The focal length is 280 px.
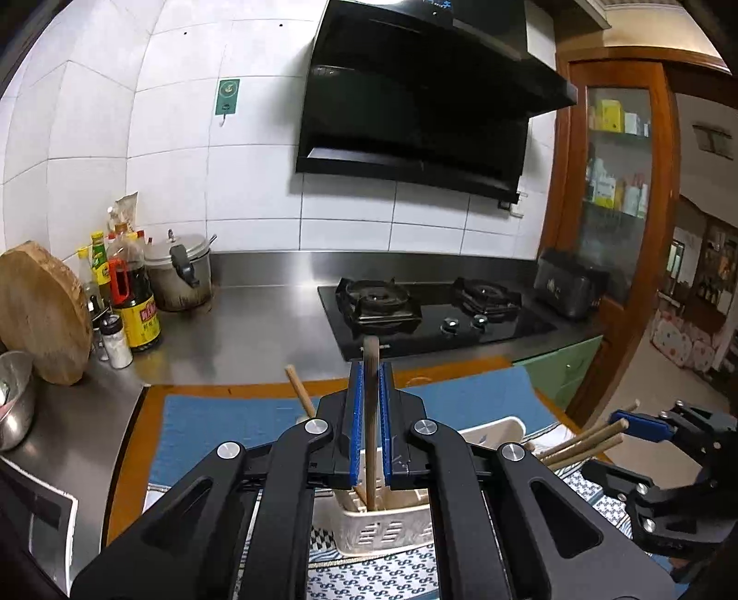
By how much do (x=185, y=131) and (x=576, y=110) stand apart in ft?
5.531

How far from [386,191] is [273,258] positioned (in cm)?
45.6

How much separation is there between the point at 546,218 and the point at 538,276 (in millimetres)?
414

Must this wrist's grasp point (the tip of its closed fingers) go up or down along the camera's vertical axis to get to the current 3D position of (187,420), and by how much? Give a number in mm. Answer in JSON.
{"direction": "down", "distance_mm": 151}

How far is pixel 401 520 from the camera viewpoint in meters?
0.174

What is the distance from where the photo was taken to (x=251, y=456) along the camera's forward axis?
6.9cm

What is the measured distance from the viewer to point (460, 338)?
74.7 cm

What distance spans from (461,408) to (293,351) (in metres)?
0.372

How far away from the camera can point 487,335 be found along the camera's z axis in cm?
77.1

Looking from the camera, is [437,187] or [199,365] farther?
[437,187]

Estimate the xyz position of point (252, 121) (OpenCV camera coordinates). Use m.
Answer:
(-0.380, -0.563, 0.721)

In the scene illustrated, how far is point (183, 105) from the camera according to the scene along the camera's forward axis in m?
0.609

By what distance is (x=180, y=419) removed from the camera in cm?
33.5

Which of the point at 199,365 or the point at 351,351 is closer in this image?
the point at 199,365

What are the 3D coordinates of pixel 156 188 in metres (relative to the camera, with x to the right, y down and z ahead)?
(-0.719, -0.367, 0.694)

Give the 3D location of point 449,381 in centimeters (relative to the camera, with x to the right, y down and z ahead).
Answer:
(14.2, 15.3, 49.4)

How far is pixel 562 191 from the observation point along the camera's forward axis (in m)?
1.108

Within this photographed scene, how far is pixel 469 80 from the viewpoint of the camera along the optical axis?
2.345ft

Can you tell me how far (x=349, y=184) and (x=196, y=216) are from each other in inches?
21.06

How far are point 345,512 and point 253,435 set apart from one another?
24.8 centimetres

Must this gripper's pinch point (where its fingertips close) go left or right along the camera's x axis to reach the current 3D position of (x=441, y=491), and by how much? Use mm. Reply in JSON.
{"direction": "right", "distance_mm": 17}

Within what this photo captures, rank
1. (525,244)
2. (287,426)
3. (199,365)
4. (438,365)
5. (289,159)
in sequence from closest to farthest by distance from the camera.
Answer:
(287,426) → (199,365) → (438,365) → (289,159) → (525,244)

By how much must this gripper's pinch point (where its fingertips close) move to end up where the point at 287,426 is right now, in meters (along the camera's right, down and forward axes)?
(-0.124, 0.154, 0.246)

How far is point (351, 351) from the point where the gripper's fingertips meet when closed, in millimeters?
521

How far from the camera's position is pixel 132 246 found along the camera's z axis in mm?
459

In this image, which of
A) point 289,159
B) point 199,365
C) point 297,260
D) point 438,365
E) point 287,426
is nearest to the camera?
point 287,426

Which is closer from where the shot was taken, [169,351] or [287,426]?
[287,426]
